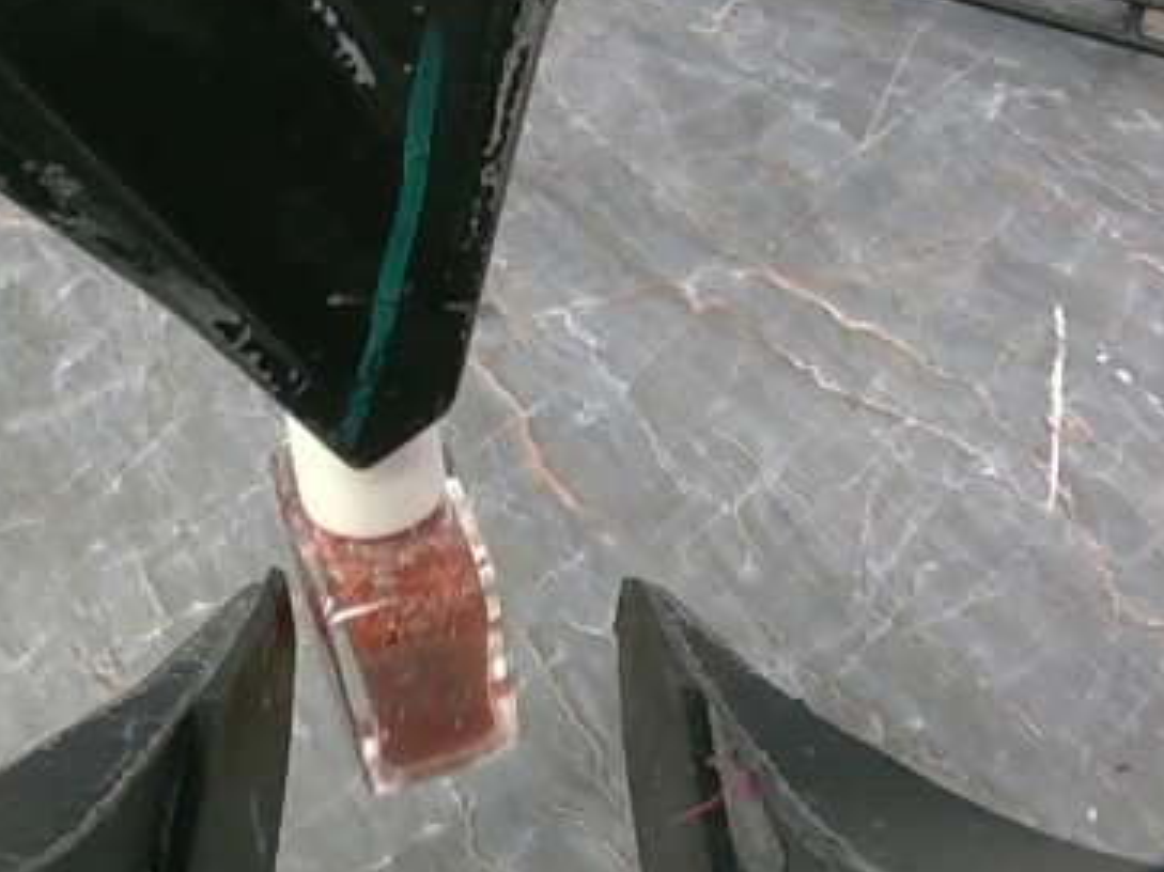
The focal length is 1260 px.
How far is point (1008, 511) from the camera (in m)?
0.306
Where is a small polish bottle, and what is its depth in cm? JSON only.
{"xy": [399, 578], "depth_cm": 13.0}
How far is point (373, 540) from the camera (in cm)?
12.8
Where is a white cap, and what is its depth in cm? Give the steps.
Pixel: (357, 504)
Opposite edges: (296, 476), (443, 486)
Size in the image = sqrt((443 - 296)^2 + (486 - 476)^2) = 147 px
Actual size: about 1.5 cm
Distance = focal length * actual size / size in the image = 1260 * 1.5 / 147 = 12.9 cm
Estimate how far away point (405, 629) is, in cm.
13.2
